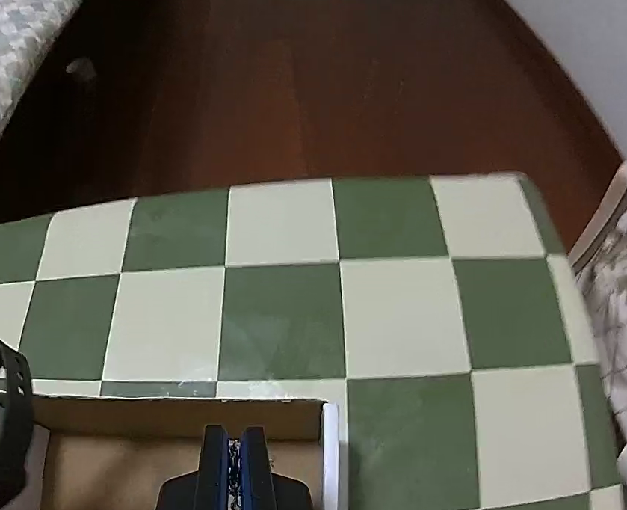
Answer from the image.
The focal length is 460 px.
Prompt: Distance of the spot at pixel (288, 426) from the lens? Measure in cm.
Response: Looks like 20.7 cm.

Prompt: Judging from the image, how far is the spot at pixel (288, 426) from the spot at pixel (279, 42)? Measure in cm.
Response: approx 125.7 cm

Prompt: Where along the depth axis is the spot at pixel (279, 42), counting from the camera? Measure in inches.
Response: 49.1 in.

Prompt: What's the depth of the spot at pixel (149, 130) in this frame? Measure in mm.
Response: 1051 mm from the camera.

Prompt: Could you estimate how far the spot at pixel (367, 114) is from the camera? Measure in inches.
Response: The depth is 41.3 in.

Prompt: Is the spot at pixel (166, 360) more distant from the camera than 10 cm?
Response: yes

